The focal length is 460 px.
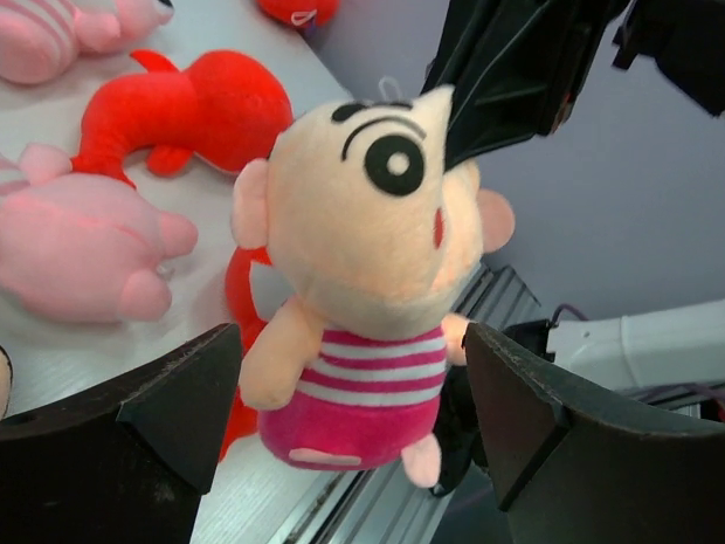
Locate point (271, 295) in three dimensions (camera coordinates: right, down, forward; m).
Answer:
(-0.073, 0.019, 0.371)

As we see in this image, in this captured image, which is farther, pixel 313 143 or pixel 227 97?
pixel 227 97

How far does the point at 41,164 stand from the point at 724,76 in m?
0.428

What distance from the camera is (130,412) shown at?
0.081 m

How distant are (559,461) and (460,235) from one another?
0.367 feet

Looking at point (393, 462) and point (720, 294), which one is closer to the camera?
point (393, 462)

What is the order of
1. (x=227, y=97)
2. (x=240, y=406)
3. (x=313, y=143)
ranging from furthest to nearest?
(x=227, y=97), (x=240, y=406), (x=313, y=143)

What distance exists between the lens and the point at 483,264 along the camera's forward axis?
0.753 m

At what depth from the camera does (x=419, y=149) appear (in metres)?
0.151

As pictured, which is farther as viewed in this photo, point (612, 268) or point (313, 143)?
point (612, 268)

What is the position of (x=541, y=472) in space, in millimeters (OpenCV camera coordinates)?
(33, 37, 82)

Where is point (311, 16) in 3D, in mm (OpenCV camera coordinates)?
(-73, -365, 658)

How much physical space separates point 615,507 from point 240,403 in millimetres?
308

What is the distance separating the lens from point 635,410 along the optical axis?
7.4cm

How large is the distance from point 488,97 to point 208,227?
0.336m

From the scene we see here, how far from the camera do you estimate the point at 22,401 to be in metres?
0.306

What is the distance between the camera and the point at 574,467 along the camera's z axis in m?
0.069

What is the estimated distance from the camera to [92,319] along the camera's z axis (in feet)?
1.052

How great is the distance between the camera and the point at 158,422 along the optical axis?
0.091 meters

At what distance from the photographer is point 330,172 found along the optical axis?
14.9 cm

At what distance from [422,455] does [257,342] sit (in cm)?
9.6

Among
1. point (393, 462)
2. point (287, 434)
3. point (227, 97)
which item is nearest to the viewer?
point (287, 434)

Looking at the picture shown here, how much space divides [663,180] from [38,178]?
0.684 meters
